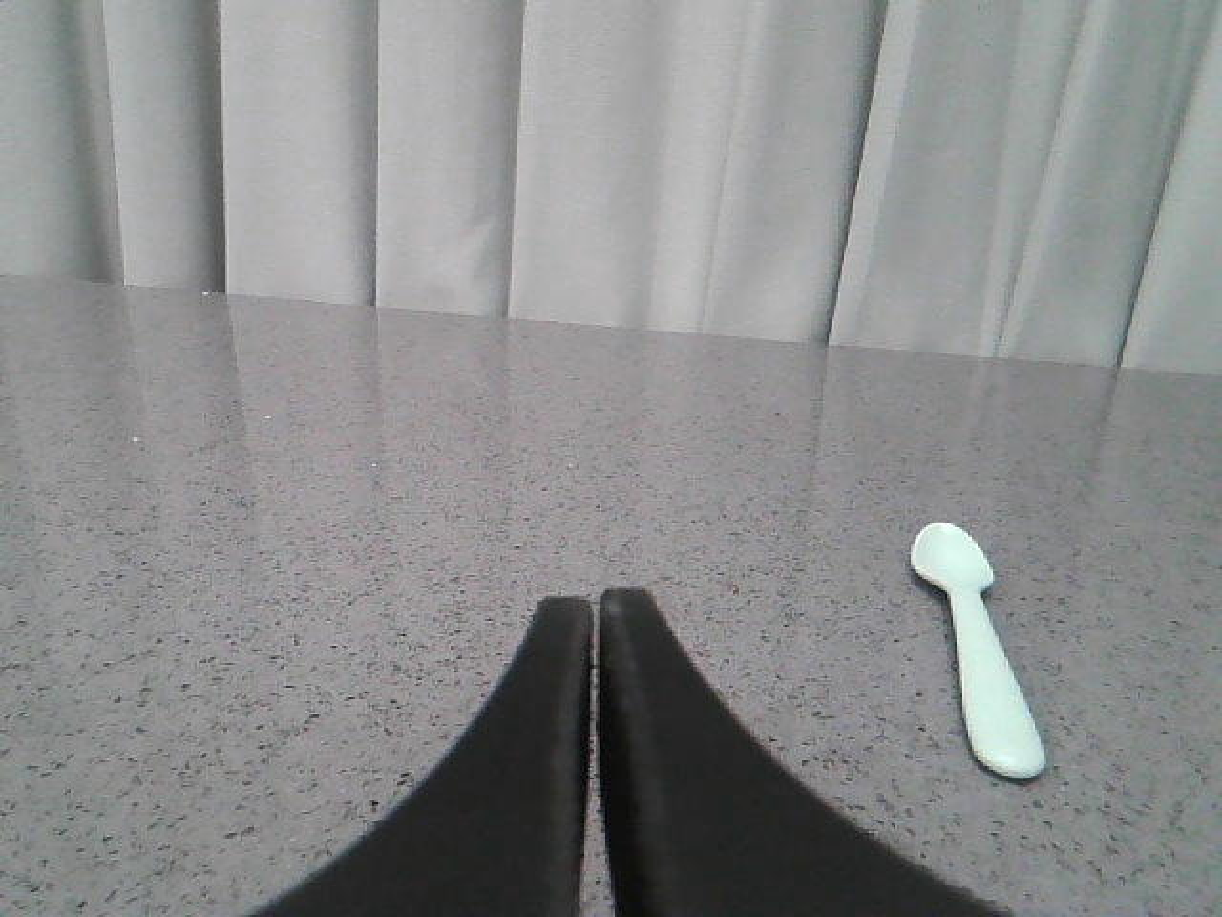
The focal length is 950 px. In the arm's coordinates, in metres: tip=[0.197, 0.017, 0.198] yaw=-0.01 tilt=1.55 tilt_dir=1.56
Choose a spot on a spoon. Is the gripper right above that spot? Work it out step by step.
Spoon: pixel (1003, 736)
Where the gripper would land: below the image
Offset right in the image ≈ 0.137 m
Offset up in the image ≈ 0.140 m
Image right, in the arm's axes = (cos(yaw), sin(yaw)) = (cos(-0.01), sin(-0.01)) = (1.000, -0.010)
Image up, in the arm's axes = (-sin(yaw), cos(yaw)) = (0.010, 1.000)
Move = offset right * image right + offset up * image up = 0.137 * (1.000, -0.010) + 0.140 * (0.010, 1.000) = (0.138, 0.139) m
Goal = tip + move = (0.197, 0.017) + (0.138, 0.139) = (0.335, 0.156) m
Distance to move = sqrt(0.138^2 + 0.139^2) = 0.196 m
Lined up (within 0.02 m)? 0.196 >= 0.02, so no
